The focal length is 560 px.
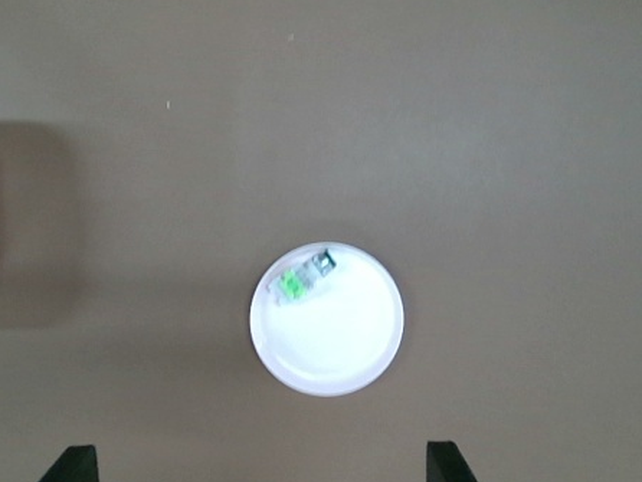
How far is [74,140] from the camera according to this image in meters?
0.667

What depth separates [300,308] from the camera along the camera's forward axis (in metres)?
0.679

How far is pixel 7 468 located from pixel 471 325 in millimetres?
620

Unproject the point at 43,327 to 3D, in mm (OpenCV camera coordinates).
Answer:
(-349, 109, 683)

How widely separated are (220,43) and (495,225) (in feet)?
1.291

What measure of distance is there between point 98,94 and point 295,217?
281 mm

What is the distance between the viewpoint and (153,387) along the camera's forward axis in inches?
27.17

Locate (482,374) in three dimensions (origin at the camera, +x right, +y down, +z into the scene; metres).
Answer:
(0.200, 0.166, 0.692)

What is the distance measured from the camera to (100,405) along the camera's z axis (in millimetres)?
691

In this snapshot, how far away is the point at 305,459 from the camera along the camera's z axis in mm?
699

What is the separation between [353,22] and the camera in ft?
2.163

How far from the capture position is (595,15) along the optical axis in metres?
0.661

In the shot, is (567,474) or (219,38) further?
(567,474)

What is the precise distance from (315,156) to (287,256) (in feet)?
0.412

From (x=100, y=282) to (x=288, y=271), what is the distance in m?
0.238

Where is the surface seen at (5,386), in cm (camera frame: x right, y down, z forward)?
(-40.3, 18.6, 68.8)

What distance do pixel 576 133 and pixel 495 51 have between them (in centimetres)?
13.6

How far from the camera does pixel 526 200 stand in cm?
67.7

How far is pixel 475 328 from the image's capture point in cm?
68.8
